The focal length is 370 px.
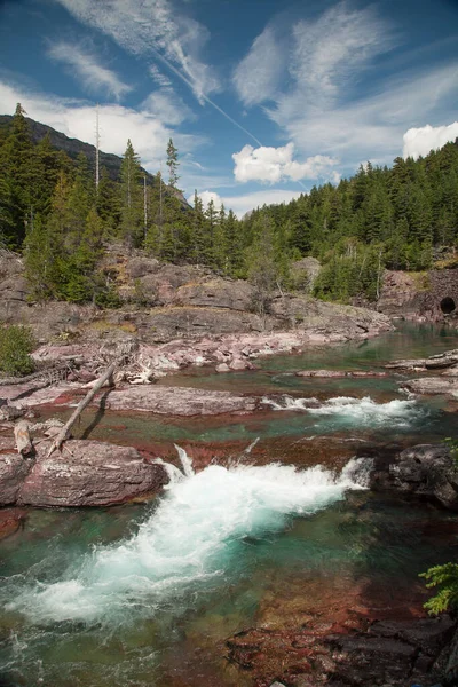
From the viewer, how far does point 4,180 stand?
54.2 m

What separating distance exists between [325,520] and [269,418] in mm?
8272

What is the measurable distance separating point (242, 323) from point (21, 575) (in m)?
47.3

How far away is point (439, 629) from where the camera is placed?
734 cm

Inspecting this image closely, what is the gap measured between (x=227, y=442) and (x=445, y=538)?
915 centimetres

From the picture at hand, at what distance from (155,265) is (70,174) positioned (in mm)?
25707

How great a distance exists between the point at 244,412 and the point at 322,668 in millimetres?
14203

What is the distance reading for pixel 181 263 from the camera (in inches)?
2739

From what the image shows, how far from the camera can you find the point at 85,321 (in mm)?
49375

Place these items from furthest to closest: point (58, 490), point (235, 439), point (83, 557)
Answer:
point (235, 439) → point (58, 490) → point (83, 557)

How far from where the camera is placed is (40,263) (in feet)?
161

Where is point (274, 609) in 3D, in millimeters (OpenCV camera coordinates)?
(1055, 6211, 8562)

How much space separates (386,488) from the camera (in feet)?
45.1

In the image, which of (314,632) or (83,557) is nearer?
(314,632)

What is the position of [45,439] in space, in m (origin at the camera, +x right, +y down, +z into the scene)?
(-7.71, 4.01, 15.41)

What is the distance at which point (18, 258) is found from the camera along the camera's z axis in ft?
175

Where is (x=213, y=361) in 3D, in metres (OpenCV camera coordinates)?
(-1.61, 1.85, 38.19)

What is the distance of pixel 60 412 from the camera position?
2119 centimetres

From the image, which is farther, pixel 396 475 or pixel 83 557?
pixel 396 475

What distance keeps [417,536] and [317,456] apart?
5.00 m

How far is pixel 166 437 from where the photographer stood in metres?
17.9

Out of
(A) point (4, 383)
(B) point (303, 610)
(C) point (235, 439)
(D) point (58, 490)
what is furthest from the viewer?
(A) point (4, 383)

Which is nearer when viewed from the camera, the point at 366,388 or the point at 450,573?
the point at 450,573
